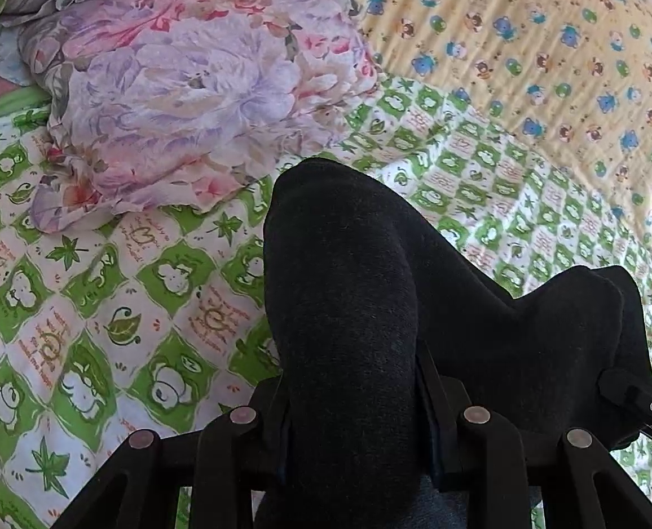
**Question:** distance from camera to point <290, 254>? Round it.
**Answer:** About 12 cm.

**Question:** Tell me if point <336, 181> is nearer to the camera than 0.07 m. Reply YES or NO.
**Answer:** NO.

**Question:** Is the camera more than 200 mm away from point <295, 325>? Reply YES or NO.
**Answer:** NO.

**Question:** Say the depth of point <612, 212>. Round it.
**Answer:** About 45 cm.

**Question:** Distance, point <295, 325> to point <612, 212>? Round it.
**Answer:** About 63 cm.

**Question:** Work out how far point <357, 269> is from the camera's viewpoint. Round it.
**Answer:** About 11 cm.

